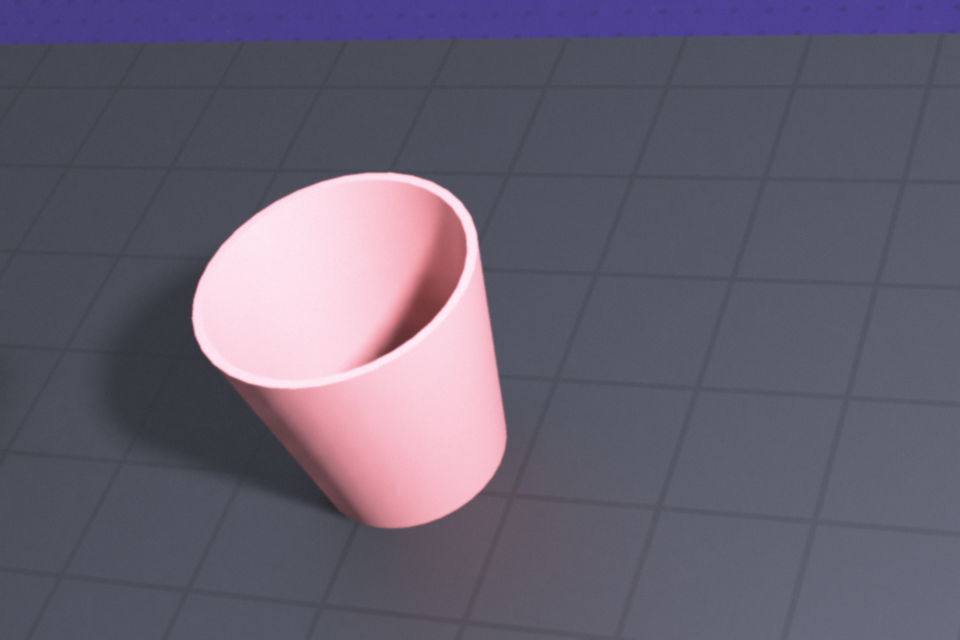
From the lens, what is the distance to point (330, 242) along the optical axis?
65.8 cm

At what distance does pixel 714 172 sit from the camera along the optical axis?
0.728m

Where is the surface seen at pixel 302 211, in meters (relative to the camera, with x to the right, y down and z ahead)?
(-0.056, -0.034, 0.650)

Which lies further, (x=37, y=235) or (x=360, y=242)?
(x=37, y=235)

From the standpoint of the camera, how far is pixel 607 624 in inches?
23.78

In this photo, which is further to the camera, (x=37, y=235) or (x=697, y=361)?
(x=37, y=235)

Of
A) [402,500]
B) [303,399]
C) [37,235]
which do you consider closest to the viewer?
[303,399]

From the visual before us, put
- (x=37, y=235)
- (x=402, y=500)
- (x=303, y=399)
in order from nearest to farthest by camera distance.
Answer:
(x=303, y=399) → (x=402, y=500) → (x=37, y=235)

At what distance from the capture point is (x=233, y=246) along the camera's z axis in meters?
0.641

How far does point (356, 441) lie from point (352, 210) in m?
0.083

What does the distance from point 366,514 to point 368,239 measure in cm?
8.8

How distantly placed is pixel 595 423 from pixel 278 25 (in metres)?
1.490

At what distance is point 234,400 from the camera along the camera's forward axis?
714mm

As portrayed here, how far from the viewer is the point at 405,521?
649 millimetres

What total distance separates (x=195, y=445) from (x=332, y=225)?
10.1 centimetres

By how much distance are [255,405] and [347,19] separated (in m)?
1.493

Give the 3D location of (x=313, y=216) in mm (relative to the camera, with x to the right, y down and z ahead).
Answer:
(-53, -33, 652)

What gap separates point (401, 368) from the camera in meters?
0.589

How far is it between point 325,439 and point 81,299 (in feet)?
0.656

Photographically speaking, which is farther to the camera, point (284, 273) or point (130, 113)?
point (130, 113)

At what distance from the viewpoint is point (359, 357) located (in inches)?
26.87

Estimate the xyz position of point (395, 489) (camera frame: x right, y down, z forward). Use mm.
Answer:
(-26, 52, 633)

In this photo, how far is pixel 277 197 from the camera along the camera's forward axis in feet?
2.578
